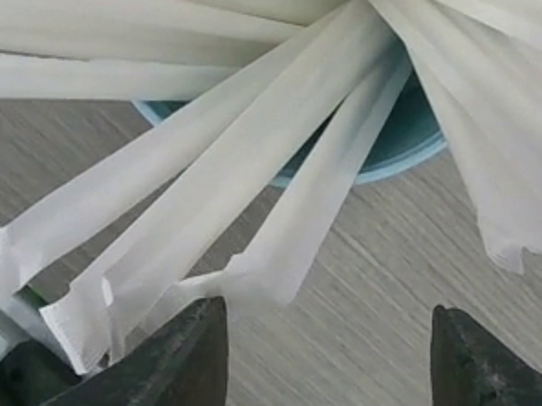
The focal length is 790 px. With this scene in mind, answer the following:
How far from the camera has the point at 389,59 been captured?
211 millimetres

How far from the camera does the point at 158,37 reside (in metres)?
0.174

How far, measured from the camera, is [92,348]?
0.136 m

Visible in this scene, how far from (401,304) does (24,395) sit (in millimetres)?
179

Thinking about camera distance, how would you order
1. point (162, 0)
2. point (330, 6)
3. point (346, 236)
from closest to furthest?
point (162, 0) → point (330, 6) → point (346, 236)

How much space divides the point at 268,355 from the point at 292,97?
21.0cm

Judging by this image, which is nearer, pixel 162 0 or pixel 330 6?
pixel 162 0

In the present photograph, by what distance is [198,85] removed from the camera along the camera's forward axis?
0.612 ft

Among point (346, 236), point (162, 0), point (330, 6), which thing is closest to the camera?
point (162, 0)

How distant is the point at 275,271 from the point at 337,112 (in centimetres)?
5.3

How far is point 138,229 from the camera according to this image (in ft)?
0.467

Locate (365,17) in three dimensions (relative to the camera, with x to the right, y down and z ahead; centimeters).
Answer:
(2.6, -5.1, 21.6)

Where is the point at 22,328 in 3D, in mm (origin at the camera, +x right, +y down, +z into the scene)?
(-113, 58, 371)

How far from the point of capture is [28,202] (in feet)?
1.184

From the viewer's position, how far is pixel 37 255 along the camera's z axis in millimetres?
142

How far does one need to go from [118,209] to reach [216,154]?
22 millimetres

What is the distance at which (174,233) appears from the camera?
0.472 feet

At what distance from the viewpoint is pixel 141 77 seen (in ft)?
0.559

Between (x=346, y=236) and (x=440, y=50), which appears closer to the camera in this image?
(x=440, y=50)

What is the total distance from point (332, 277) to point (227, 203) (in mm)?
205

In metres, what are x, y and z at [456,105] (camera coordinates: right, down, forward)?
(0.040, -0.021, 0.167)

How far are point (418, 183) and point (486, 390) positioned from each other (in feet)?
0.819
